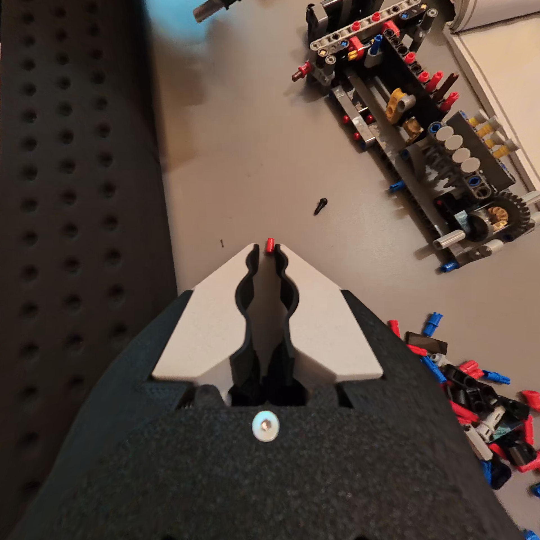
### Say whether the point at [491, 349] sits closer to the lens than the point at [364, 344] does.
a) Yes
b) No
b

### For the point at [115, 173] and the point at [94, 23], whose distance to the camera is larger?
a) the point at [94, 23]
b) the point at [115, 173]
a

### Find the depth of the point at [6, 73].
a) 0.156 m
b) 0.078 m
a

### need distance the point at [364, 344] to the point at [115, 173]
a) 0.297 m
b) 0.168 m
b

### Now find how far the point at [6, 73] is from the point at [491, 349].
a) 0.371 m
b) 0.538 m
a

### Identify the one closer to the camera: the point at [493, 133] or the point at [181, 382].
a) the point at [493, 133]
b) the point at [181, 382]
b

